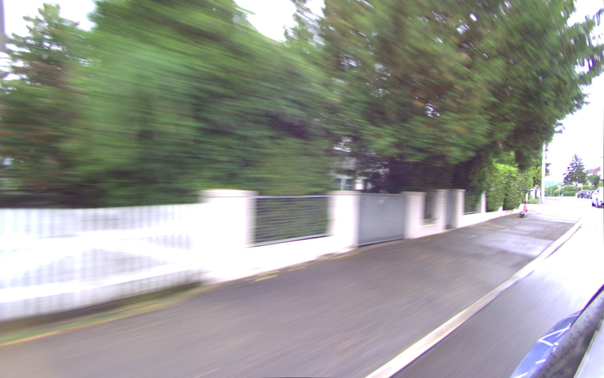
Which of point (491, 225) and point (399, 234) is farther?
point (491, 225)

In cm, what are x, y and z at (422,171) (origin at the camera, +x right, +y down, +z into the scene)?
(371, -40, 930)

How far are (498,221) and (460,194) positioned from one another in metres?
2.79

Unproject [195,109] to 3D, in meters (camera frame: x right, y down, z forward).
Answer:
(-1.37, -0.97, 4.19)

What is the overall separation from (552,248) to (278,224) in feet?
21.8

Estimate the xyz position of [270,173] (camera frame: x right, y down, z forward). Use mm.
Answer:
(-431, -184, 4963)

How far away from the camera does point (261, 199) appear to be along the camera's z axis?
4.98 metres

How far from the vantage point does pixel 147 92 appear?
3.20 meters

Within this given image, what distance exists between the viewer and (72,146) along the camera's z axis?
7803 mm

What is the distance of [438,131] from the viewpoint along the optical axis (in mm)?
6215

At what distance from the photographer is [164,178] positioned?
188 inches

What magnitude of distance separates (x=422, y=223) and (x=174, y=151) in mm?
6624

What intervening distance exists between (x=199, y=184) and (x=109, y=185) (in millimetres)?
4055

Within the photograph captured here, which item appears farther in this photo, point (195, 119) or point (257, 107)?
point (257, 107)

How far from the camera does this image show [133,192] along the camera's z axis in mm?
6913

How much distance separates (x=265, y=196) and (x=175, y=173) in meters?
1.41

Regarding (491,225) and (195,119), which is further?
(491,225)

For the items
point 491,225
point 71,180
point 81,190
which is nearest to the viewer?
point 71,180

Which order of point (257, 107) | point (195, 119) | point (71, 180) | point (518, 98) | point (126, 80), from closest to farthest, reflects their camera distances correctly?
point (126, 80), point (195, 119), point (257, 107), point (518, 98), point (71, 180)

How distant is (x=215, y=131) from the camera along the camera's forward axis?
16.3 ft

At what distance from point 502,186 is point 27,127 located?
16048 millimetres

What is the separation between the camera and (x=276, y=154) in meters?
5.21

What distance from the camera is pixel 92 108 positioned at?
131 inches
